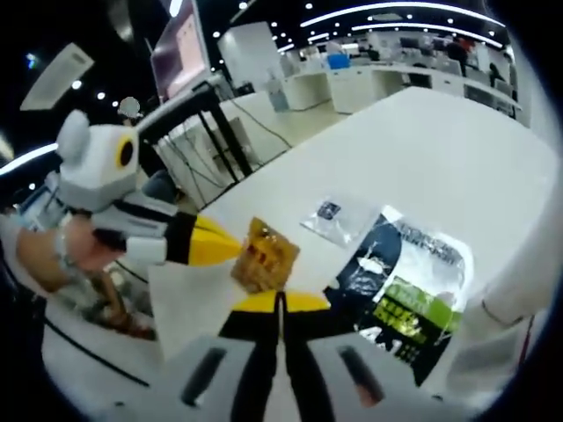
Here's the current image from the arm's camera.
If you measured from the camera, would point (337, 219) or point (252, 181) be closer? Tell me briefly.
Answer:
Point (337, 219).
dist point (424, 208) to point (252, 181) in centimeters? Tell me briefly.
Answer:
Close to 26.0 centimeters.
Please report the distance between the lens and point (209, 195). I need it in centimeters. Answer in a sentence.
Answer:
I'd estimate 164.8 centimeters.
From where this photo was taken, how far away is point (272, 250) in centimeters? Tell me briefly.
Answer:
Close to 14.3 centimeters.
How far does the camera sit from point (424, 208) in centimeters? Tell me briefly.
Answer:
Roughly 16.2 centimeters.
How far does the camera sit from point (175, 267) in centimeters? Answer in a sentence.
Answer:
The camera is 21.4 centimeters from point (175, 267).
